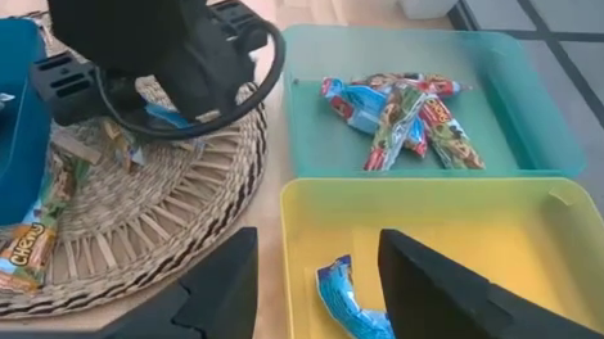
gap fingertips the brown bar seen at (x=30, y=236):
286 millimetres
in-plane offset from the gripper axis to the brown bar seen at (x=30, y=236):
left 200 millimetres; down 89 millimetres
